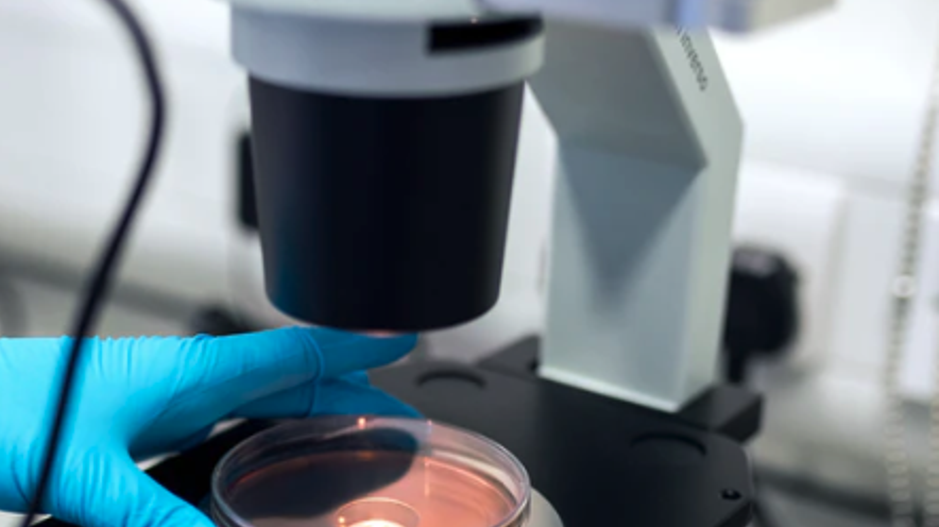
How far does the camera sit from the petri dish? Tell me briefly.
Roughly 63.1 centimeters.
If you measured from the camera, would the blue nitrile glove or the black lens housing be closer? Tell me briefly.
Looks like the black lens housing.
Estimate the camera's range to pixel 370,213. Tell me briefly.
Approximately 54.0 centimeters.
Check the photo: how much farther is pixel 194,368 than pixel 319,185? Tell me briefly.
By about 11.5 centimeters.
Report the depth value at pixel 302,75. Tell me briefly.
It's 52.7 centimeters away.
